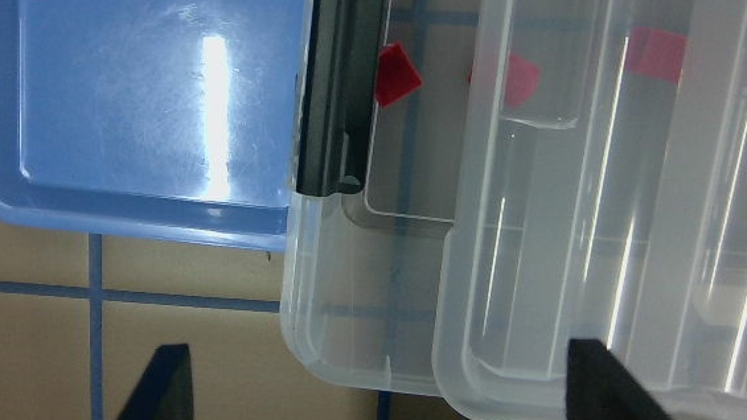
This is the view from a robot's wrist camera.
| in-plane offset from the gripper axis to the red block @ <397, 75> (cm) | 3.0 to the right, 6.8 up |
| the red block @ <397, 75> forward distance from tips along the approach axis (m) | 0.241 |
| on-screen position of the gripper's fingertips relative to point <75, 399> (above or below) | above |
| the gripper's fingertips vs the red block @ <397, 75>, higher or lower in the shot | lower |
